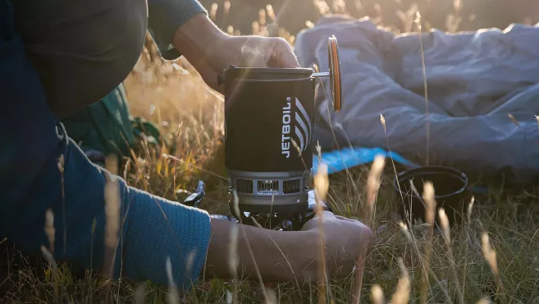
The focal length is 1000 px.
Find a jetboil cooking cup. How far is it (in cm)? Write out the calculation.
Pixel: (273, 134)
Edge pixels: (258, 212), (285, 70)
Size in pixels = √((285 − 258)² + (212 − 70)²) = 145 px
Physical size ≈ 16.9 cm
Depth = focal length × physical size ÷ size in pixels = 1000 × 16.9 ÷ 145 = 116.6 cm
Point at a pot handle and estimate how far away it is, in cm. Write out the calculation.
Pixel: (333, 72)
Edge pixels: (330, 37), (338, 112)
Size in pixels = √((338 − 330)² + (112 − 37)²) = 75 px
Physical size ≈ 9.1 cm
Depth = focal length × physical size ÷ size in pixels = 1000 × 9.1 ÷ 75 = 121.3 cm
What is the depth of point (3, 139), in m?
0.90
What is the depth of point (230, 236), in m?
1.05
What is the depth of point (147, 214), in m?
1.03
